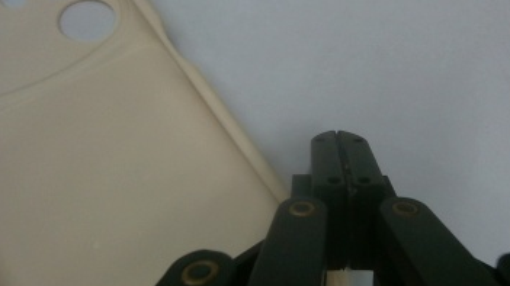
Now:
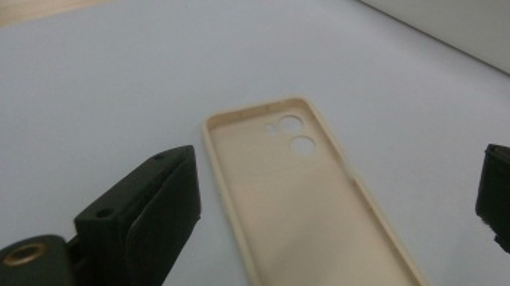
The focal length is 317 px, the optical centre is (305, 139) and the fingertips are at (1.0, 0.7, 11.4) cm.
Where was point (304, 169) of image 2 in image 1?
[94, 67]
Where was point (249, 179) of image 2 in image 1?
out of view
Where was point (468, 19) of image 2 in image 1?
out of view
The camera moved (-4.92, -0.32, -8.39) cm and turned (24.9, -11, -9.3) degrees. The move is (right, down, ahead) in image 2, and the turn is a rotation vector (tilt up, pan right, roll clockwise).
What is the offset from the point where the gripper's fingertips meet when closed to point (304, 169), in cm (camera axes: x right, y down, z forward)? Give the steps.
Match in image 1: (94, 67)
Lens distortion: small
With the camera's turn undone = (94, 67) rotated by (-24.9, 11, 9.3) degrees = (178, 182)
Disparity in x = 178 − 304 = -126 px
Pixels from centre = 178 − 305 = -127 px
Depth = (focal length × move right − pixels from centre × move ahead) ÷ disparity = (317 × (-4.92) − (-127) × (-8.39)) ÷ (-126) = (-1559.64 − 1065.53) ÷ (-126) = -2625.17 ÷ (-126) = 20.8 cm
Right of the camera = (x − centre x) × depth ÷ focal length = (304 − 305) × 20.8 ÷ 317 = -0.1 cm
Down from the camera = (y − centre y) × depth ÷ focal length = (169 − 139) × 20.8 ÷ 317 = 2.0 cm
Offset = (right, down, depth) − fingertips = (-0.1, 2.0, 20.8) − (1.0, 0.7, 11.4) = (-1.1, 1.3, 9.4) cm
If I closed now, would that point be between the fingertips? no
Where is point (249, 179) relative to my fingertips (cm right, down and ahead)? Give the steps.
Match in image 1: out of view, so can't triangulate
Estimated depth ≈ 19.7 cm
Right of the camera = (x − centre x) × depth ÷ focal length = (249 − 305) × 19.7 ÷ 317 = -3.5 cm
Down from the camera = (y − centre y) × depth ÷ focal length = (179 − 139) × 19.7 ÷ 317 = 2.5 cm
Offset = (right, down, depth) − fingertips = (-3.5, 2.5, 19.7) − (1.0, 0.7, 11.4) = (-4.5, 1.8, 8.3) cm
If I closed now, would that point be between the fingertips? no
